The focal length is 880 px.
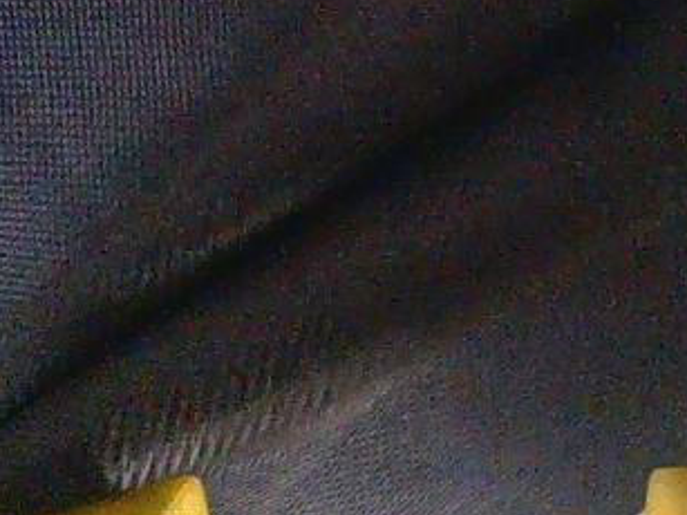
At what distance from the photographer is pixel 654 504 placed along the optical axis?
0.296 feet

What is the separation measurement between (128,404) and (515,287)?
4.4cm

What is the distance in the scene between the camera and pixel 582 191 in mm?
98

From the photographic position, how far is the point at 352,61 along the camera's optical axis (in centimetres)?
9.4

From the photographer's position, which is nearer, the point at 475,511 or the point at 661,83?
the point at 661,83

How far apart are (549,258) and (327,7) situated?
0.038 meters

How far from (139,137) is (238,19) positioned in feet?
0.060

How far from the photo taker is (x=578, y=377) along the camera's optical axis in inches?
4.34

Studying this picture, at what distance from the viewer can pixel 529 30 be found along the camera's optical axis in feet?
0.307

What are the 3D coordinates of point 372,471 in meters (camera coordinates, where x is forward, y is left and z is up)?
(0.110, -0.004, -0.026)

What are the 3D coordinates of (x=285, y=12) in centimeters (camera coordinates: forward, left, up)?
(9.7, 0.6, 2.7)

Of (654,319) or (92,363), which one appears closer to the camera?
(92,363)

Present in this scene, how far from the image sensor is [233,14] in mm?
98

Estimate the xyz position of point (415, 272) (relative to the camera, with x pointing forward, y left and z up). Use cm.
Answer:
(9.7, -0.8, -0.1)

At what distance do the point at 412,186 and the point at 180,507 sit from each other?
0.134ft

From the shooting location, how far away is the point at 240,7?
9.8cm

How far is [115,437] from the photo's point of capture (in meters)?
0.086

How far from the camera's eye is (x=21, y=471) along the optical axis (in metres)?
0.083

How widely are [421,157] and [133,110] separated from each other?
0.034 metres
